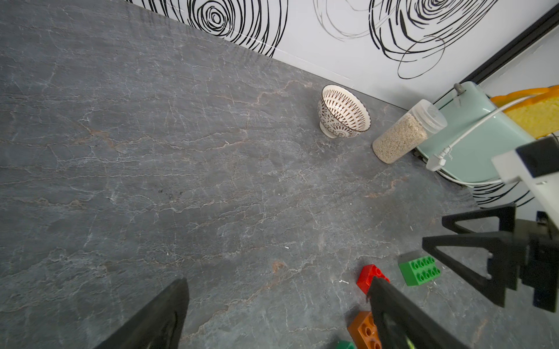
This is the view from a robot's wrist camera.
From this photo, how wide is the jar at pixel (424, 120)? Roughly is fine. 0.06 meters
Tell me the distance from the viewpoint to the jar at pixel (424, 120). Roughly is fine. 0.36 meters
What is the depth value of the orange brick at pixel (364, 332)? Roughly is fine. 0.22 meters
Let me know the depth of the green brick at pixel (420, 270). Roughly is fine. 0.31 meters
